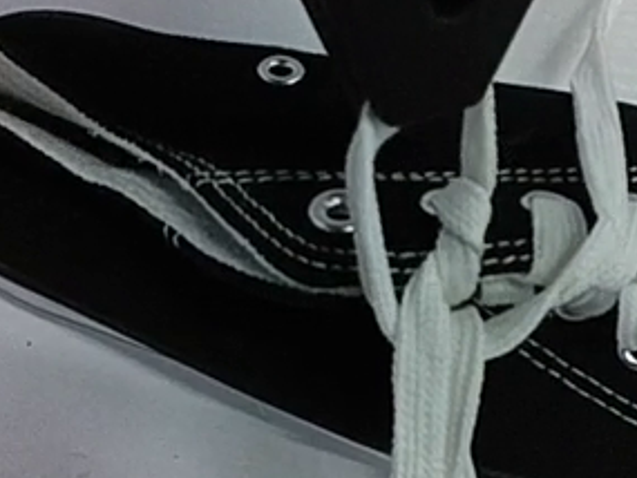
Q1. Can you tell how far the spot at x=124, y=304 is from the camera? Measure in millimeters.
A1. 141 millimeters

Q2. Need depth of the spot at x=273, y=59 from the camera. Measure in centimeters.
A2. 14.6 centimeters

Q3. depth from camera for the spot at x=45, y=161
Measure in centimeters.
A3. 13.5 centimeters

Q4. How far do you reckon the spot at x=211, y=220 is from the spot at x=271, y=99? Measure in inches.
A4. 1.2 inches

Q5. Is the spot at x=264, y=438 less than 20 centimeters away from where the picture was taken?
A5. Yes

